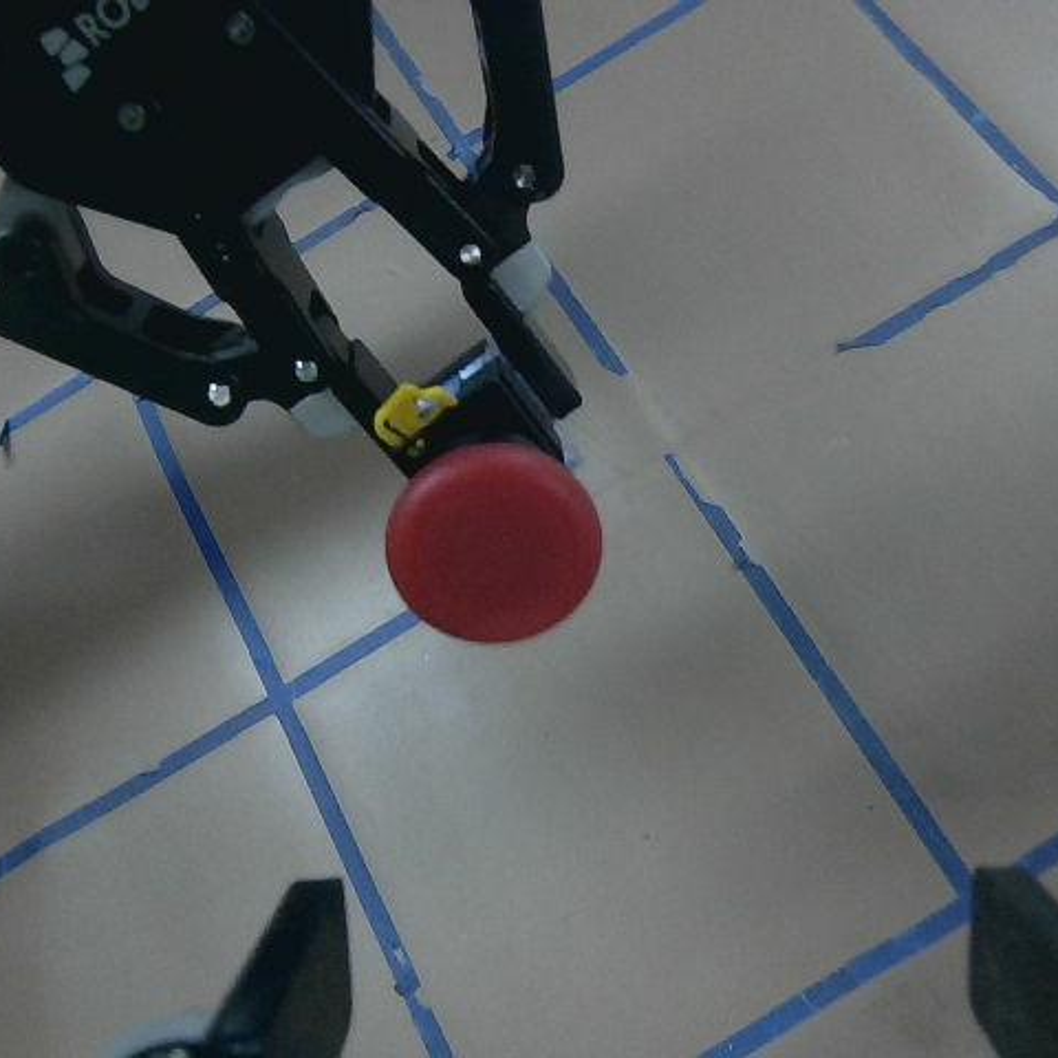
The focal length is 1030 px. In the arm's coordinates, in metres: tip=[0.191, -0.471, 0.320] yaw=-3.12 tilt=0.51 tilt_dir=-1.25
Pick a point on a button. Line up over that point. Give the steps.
Button: at (492, 543)
Spot straight below the gripper: (732, 916)
Gap right in the image ≈ -0.038 m
Gap up in the image ≈ 0.080 m
Image right, in the arm's axes = (cos(yaw), sin(yaw)) = (cos(-3.12), sin(-3.12)) = (-1.000, -0.022)
Image up, in the arm's axes = (-sin(yaw), cos(yaw)) = (0.022, -1.000)
Move = gap right × image right + gap up × image up = -0.038 × (-1.000, -0.022) + 0.080 × (0.022, -1.000) = (0.040, -0.079) m
New position = tip + move = (0.191, -0.471) + (0.040, -0.079) = (0.231, -0.550) m
Length of the move = √(0.040² + (-0.079)²) = 0.089 m
Already lined up (within 0.02 m)? 0.089 ≥ 0.02, so no
